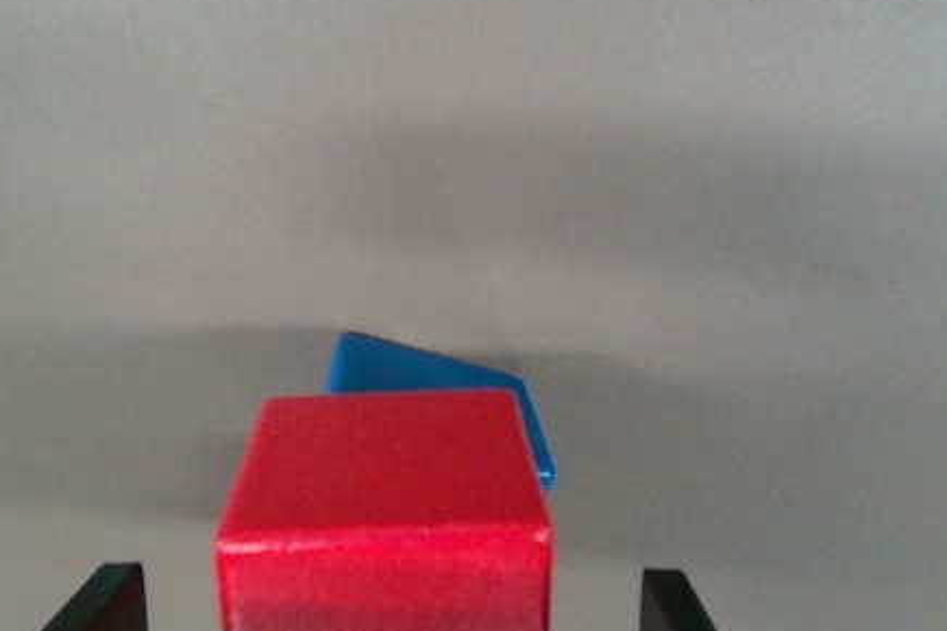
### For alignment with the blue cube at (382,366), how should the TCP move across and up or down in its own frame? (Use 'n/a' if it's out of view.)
left 0.008 meters and up 0.034 meters

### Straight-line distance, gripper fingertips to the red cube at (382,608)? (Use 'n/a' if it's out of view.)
~0.037 meters

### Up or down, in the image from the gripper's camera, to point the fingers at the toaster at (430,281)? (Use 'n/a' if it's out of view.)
n/a

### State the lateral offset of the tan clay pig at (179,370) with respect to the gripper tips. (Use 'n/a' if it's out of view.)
n/a

